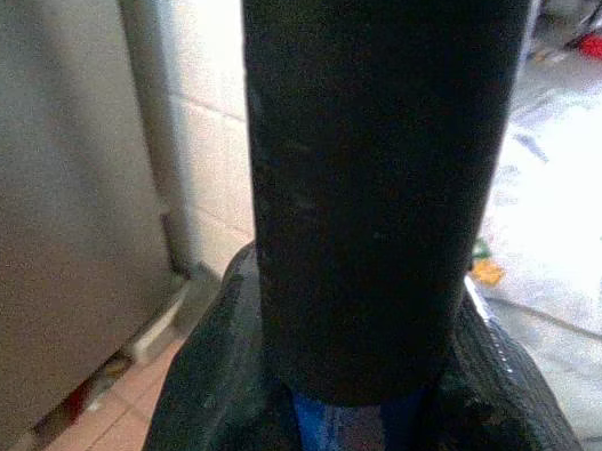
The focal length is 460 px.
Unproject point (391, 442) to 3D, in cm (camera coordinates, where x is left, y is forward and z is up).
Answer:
(-1.3, 6.6, -3.1)

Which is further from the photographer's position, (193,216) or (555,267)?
(555,267)

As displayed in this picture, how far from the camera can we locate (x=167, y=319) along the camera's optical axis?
91.0 centimetres

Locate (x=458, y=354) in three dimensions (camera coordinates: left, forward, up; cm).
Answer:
(-2.2, 6.3, -1.8)

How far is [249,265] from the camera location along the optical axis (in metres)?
0.076

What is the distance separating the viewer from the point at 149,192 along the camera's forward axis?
2.453 ft

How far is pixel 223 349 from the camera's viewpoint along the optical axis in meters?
0.062

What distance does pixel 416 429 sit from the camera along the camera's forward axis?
68 mm

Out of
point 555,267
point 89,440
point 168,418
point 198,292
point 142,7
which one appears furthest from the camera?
point 555,267

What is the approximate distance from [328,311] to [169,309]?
91.8cm

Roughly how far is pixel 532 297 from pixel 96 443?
3.166 feet

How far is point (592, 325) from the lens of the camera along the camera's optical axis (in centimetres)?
102.4

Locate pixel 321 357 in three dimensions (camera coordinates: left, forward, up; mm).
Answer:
(-3, 57, -16)

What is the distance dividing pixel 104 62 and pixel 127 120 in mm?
90

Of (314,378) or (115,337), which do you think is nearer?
(314,378)

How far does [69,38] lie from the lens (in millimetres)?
533

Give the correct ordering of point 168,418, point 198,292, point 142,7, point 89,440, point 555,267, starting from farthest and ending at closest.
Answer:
point 555,267, point 198,292, point 89,440, point 142,7, point 168,418

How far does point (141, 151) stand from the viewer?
0.695m

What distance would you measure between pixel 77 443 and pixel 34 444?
65 mm

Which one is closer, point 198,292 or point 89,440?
point 89,440

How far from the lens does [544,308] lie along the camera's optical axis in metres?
1.056

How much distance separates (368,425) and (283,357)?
0.015 metres
